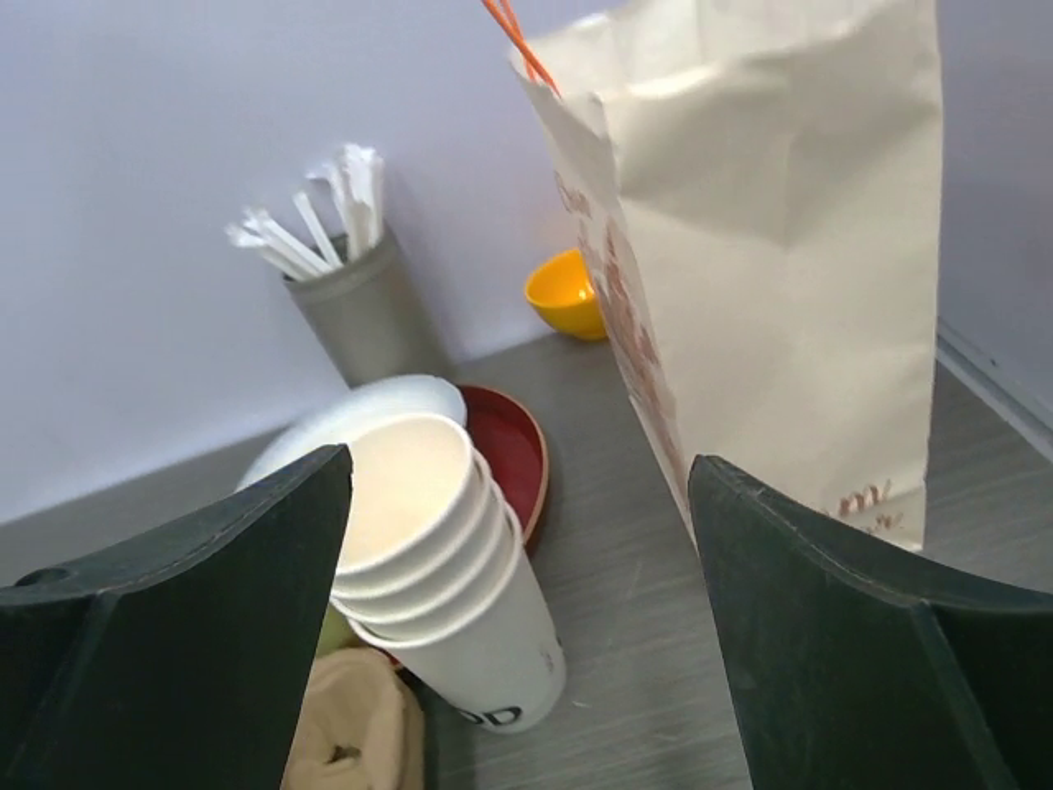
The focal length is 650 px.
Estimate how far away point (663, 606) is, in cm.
35.9
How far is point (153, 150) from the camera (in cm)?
57.1
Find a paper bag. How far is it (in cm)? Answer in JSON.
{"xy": [747, 147], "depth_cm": 20.9}
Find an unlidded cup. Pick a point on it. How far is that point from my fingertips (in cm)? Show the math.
Where the fingertips would meet: at (517, 472), depth ≈ 14.9 cm
Unlidded cup: at (364, 311), depth ≈ 57.8 cm
Forward = object depth − fingertip depth = 57.8 − 14.9 = 42.9 cm
Right of the fingertips ≈ -14.5 cm
Down from the fingertips ≈ -9.2 cm
Distance = √(forward² + right² + down²) = √(42.9² + (-14.5)² + (-9.2)²) = 46.2 cm
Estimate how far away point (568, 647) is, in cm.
35.9
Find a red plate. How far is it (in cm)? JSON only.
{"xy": [505, 435], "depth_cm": 52.7}
